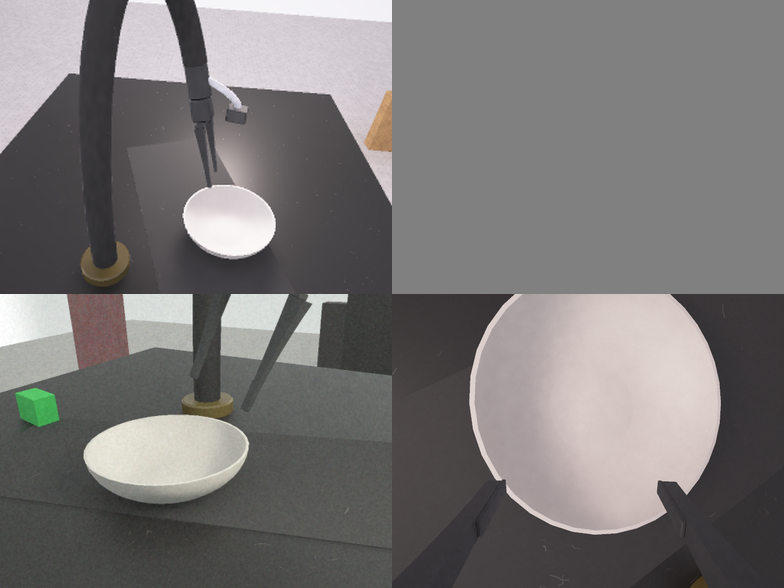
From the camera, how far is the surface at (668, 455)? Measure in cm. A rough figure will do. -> roughly 25 centimetres
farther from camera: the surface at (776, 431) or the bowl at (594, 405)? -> the surface at (776, 431)
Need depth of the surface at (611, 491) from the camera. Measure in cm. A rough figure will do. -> roughly 24 centimetres
